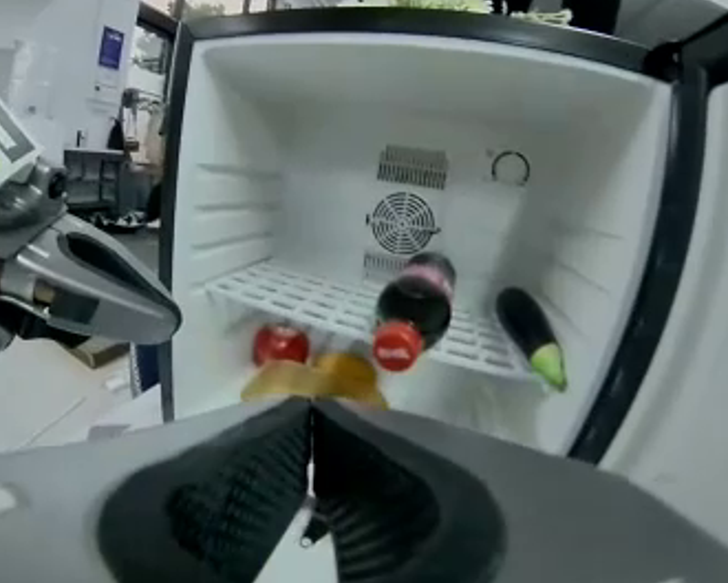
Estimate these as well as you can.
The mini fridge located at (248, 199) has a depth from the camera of 14.7in.
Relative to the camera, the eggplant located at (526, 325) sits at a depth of 13.0in.
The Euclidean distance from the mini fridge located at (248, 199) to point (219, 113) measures 4.6in.
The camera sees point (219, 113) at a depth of 10.8in.
